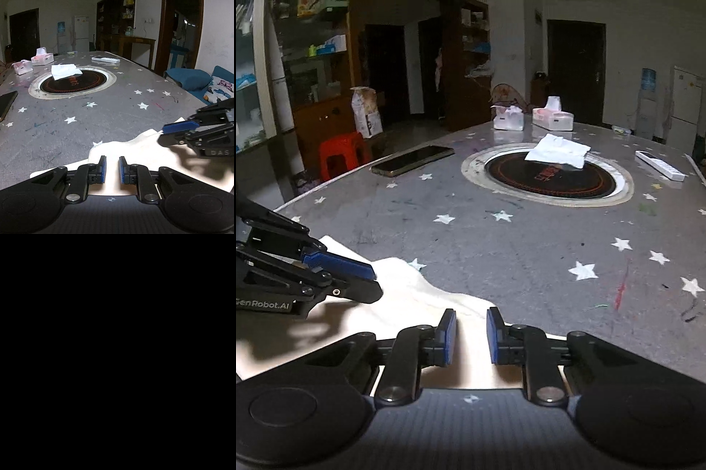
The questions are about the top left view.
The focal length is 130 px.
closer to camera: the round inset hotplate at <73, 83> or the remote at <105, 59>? round inset hotplate
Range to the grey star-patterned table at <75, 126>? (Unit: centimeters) 23.8
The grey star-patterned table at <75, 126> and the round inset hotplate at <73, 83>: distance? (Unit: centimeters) 23.2
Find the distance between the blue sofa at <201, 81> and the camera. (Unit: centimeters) 120.5
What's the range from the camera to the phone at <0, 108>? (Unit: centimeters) 26.6
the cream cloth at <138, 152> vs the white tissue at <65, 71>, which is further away white tissue
